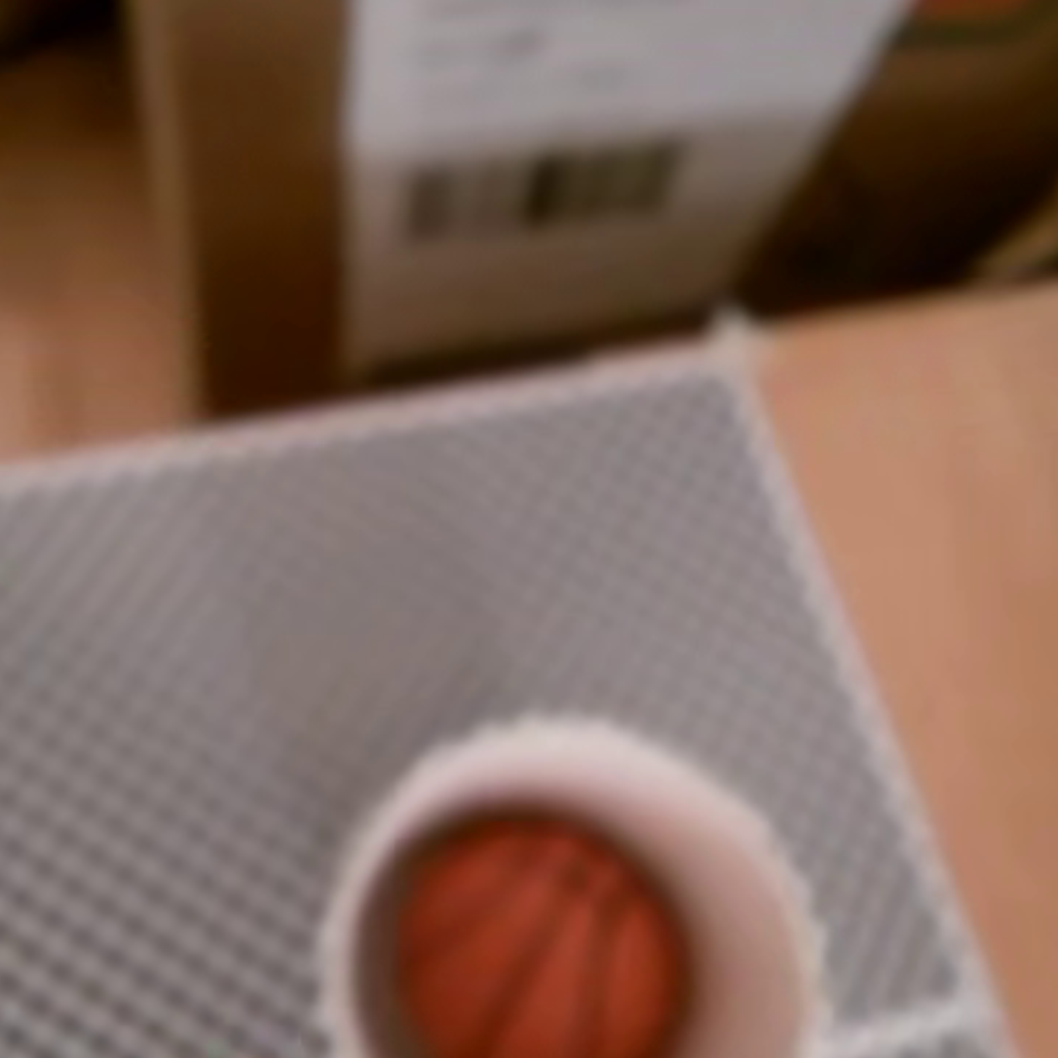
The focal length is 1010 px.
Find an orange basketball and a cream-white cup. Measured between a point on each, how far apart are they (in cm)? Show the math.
Orange basketball: at (539, 963), depth ~ 20.9 cm
Cream-white cup: at (761, 916), depth ~ 19.7 cm
Offset in the image plane ~ 4.3 cm
Depth offset = 20.9 - 19.7 = 1.2 cm
Distance = sqrt(offset in the image plane**2 + depth offset**2) = sqrt(4.3**2 + 1.2**2) = 4.5 cm
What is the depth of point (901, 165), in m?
0.483
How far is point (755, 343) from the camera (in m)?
0.341
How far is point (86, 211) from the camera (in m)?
0.888
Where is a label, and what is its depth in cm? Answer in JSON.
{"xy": [545, 141], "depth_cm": 41.3}
